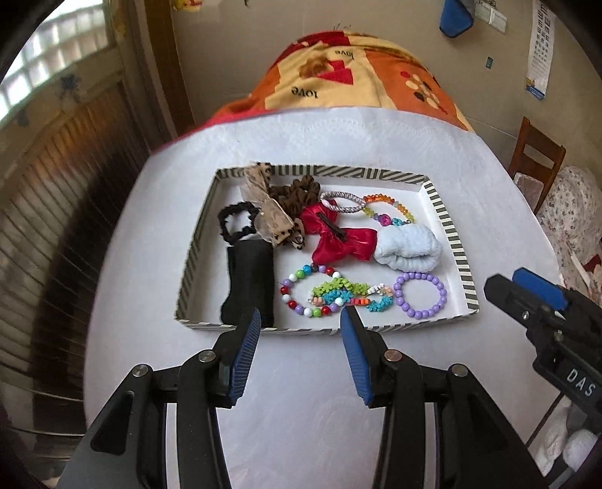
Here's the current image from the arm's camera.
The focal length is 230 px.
the surface at (405, 326) z-depth - 20.5 centimeters
distance from camera to the striped tray @ (452, 241) - 26.4 centimeters
closer to camera (the surface at (338, 120) vs the surface at (291, 243)) - the surface at (291, 243)
depth excess of the surface at (156, 114) over the surface at (129, 100) - 13.2 centimeters
the surface at (241, 96) observed depth - 60.3 centimeters
the surface at (371, 384) depth value - 6.6 centimeters
est. distance the striped tray @ (452, 241) to the surface at (291, 243) - 21.5 centimeters
